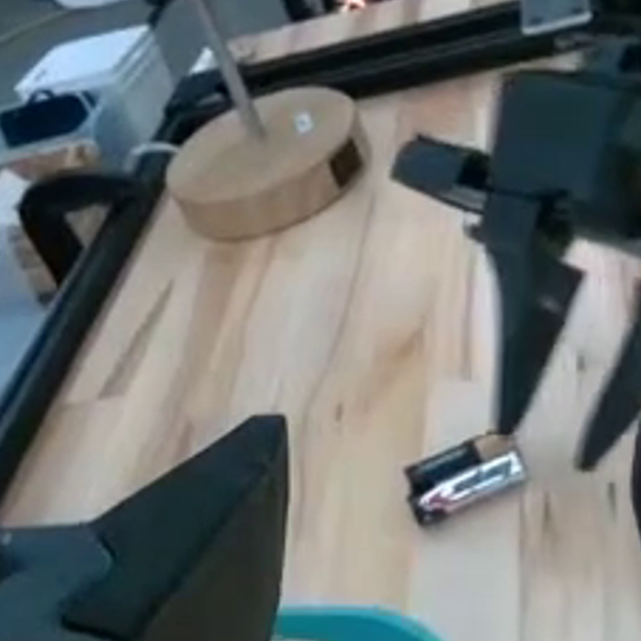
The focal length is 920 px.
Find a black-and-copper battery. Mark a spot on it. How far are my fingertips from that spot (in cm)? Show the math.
Where the fingertips would meet: at (466, 458), depth ~ 11.0 cm
Black-and-copper battery: at (470, 472), depth ~ 37.8 cm
Forward = object depth - fingertip depth = 37.8 - 11.0 = 26.8 cm
Right of the fingertips ~ 2.6 cm
Down from the fingertips ~ 5.3 cm
Straight-line distance = sqrt(forward**2 + right**2 + down**2) = sqrt(26.8**2 + 2.6**2 + 5.3**2) = 27.4 cm
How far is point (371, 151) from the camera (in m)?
0.640
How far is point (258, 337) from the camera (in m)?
0.516
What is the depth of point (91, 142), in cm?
244.9
